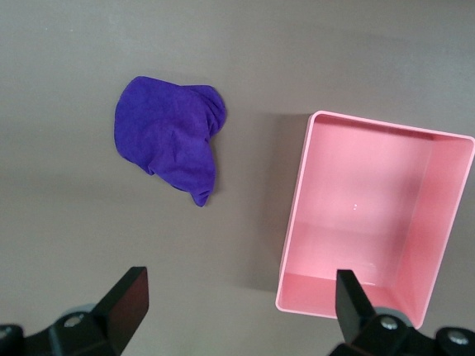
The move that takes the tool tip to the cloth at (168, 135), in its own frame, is one hundred forty-six millimetres to the left, fifty-seven millimetres up and three hundred seventy-three millimetres forward.
